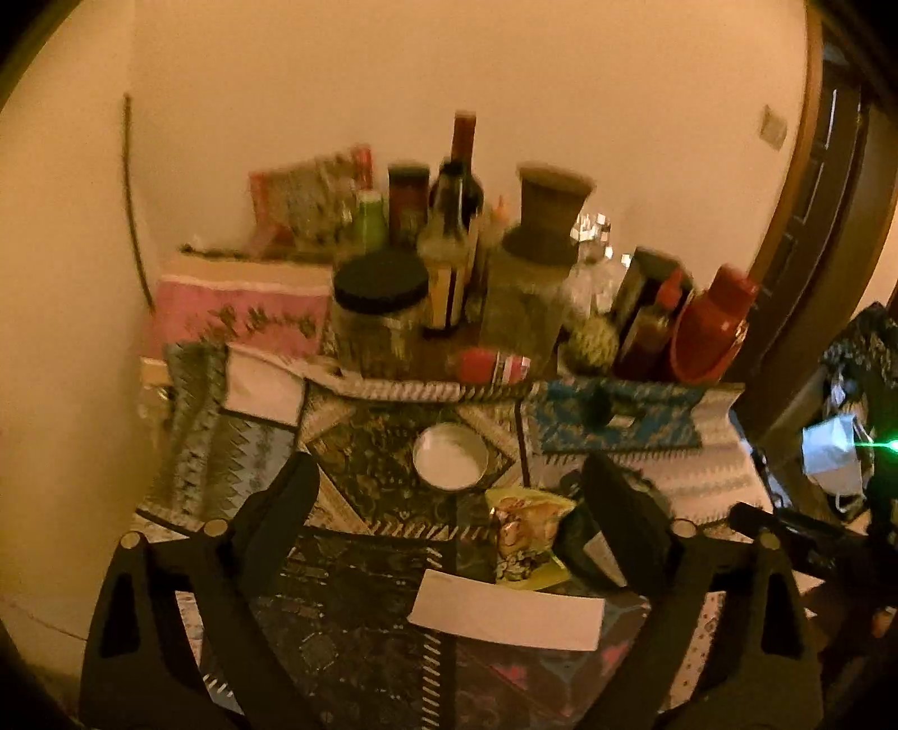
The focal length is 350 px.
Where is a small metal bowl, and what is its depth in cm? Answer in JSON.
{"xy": [450, 464], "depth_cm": 31.8}
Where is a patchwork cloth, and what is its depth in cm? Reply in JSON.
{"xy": [359, 645], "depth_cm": 19.8}
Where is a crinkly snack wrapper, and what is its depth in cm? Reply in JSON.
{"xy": [527, 533], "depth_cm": 25.6}
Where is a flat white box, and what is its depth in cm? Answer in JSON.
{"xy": [505, 612], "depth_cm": 21.7}
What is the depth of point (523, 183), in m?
0.304
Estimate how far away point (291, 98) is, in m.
0.407
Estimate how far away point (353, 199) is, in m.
0.522
